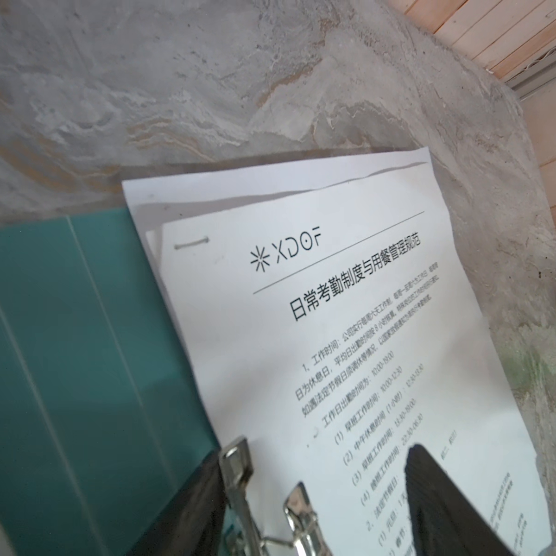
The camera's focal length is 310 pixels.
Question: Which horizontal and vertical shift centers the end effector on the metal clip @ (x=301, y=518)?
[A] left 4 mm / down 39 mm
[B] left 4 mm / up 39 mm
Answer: A

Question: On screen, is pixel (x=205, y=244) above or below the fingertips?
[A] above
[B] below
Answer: A

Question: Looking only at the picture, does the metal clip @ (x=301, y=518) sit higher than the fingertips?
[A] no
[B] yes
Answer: A

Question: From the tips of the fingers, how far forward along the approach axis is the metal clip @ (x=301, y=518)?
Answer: 8 mm

